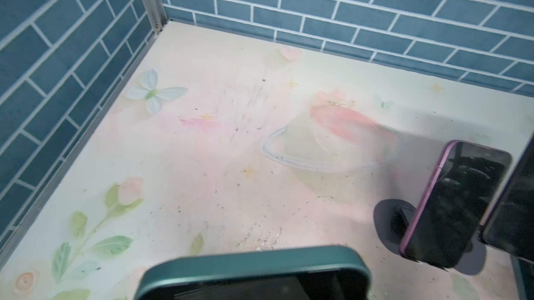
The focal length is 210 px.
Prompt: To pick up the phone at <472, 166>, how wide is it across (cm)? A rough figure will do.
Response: 7

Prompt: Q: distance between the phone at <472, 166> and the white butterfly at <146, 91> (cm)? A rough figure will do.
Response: 53

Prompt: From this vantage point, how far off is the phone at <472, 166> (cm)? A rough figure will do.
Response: 24

